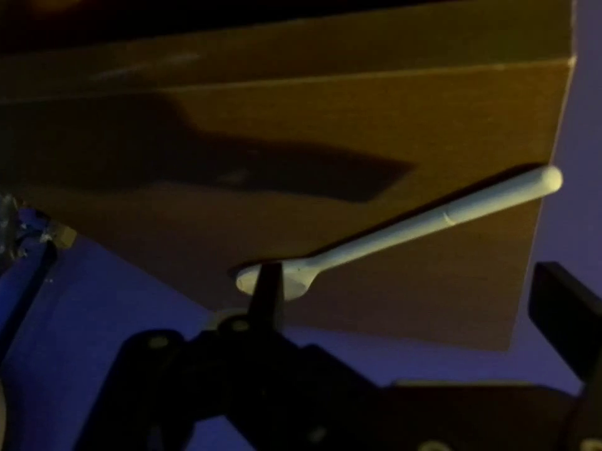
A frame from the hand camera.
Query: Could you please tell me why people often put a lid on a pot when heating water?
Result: A lid keeps heat and steam in, so the water boils sooner.
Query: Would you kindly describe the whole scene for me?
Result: A pale, long-handled utensil lies across a brown surface, with a dark shadow falling beside it. The area around the brown surface is blue, and the lighting is dim. Black parts, probably belonging to the gripper, reach in along the bottom and right edges.
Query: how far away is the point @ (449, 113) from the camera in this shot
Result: Its depth is about 17.1 cm.
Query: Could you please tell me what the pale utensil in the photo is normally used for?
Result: It looks like a spoon, which is normally used for stirring, scooping or eating food.
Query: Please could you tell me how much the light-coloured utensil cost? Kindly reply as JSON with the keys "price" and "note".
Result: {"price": null, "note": "The price can't be told from the photo."}
